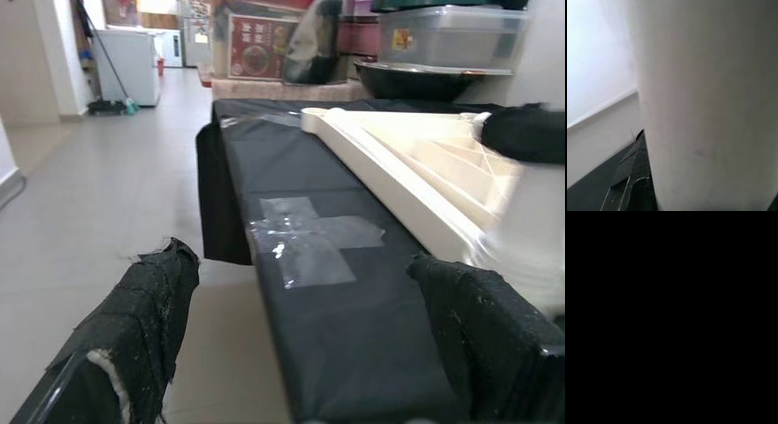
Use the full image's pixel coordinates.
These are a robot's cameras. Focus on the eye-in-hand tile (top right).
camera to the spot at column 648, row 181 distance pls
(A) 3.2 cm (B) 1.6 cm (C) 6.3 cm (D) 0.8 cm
(C) 6.3 cm
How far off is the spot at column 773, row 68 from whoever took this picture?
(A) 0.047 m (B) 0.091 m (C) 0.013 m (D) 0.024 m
(A) 0.047 m
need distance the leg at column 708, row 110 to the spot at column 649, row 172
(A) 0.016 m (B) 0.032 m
(B) 0.032 m
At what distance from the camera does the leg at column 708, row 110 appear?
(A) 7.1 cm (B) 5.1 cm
(B) 5.1 cm
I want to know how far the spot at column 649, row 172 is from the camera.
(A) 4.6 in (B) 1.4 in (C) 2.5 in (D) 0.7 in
(C) 2.5 in
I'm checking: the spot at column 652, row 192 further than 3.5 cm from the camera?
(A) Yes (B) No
(A) Yes
